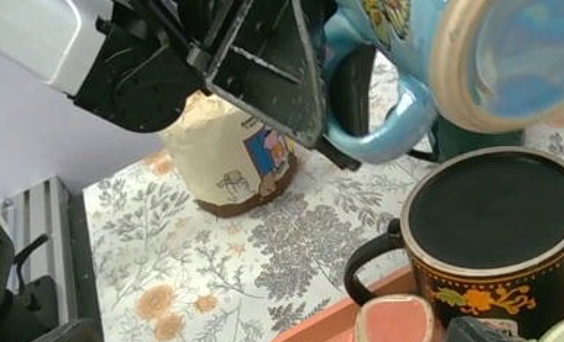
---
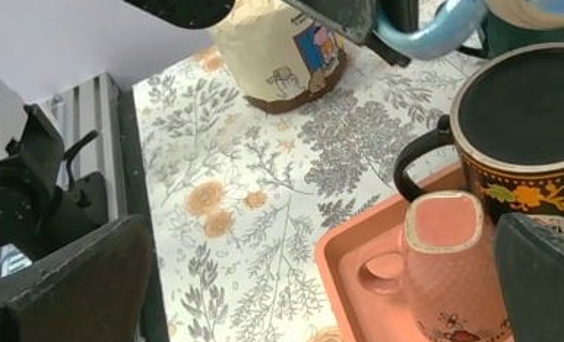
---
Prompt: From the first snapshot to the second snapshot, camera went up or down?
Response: Down.

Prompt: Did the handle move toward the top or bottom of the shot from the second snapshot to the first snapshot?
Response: Bottom.

